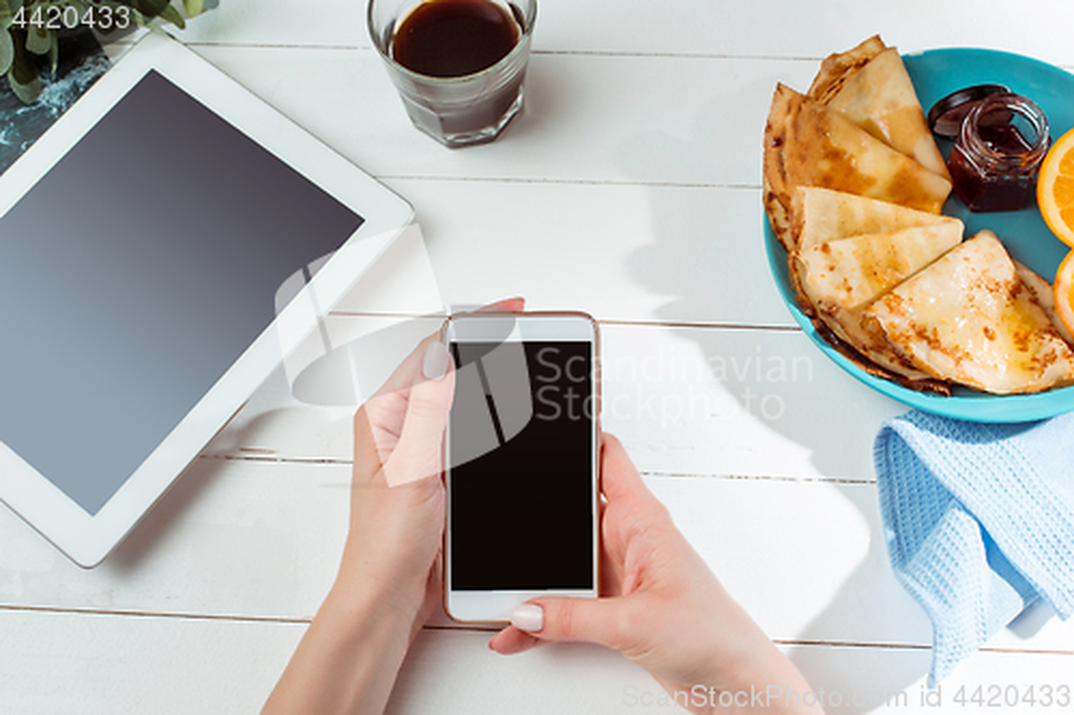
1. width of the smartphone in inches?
2.7 inches
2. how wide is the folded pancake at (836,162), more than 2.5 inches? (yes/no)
Yes
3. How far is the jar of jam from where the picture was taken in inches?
16.0 inches
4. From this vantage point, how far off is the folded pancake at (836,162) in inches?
16.5 inches
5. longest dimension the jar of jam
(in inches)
2.2 inches
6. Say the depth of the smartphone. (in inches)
16.0 inches
